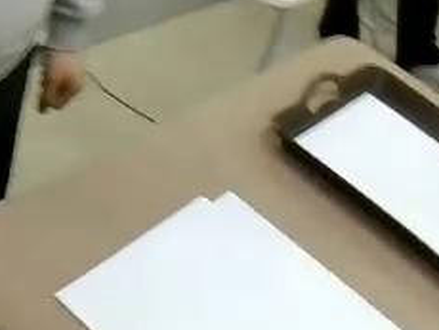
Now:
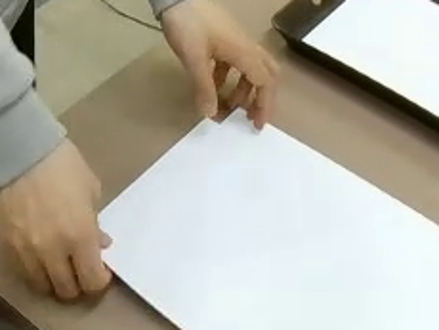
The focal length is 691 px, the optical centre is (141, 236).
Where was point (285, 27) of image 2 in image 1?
[282, 128]
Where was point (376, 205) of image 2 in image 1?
[343, 300]
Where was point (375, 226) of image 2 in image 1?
[339, 319]
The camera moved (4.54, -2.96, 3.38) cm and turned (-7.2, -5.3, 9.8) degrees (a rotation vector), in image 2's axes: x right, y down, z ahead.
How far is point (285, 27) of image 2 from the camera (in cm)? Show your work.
In image 1: (282, 128)
Lens distortion: too large to triangulate
Estimated depth ≈ 72.2 cm
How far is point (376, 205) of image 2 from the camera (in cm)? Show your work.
In image 1: (343, 300)
Lens distortion: too large to triangulate
Estimated depth ≈ 61.5 cm
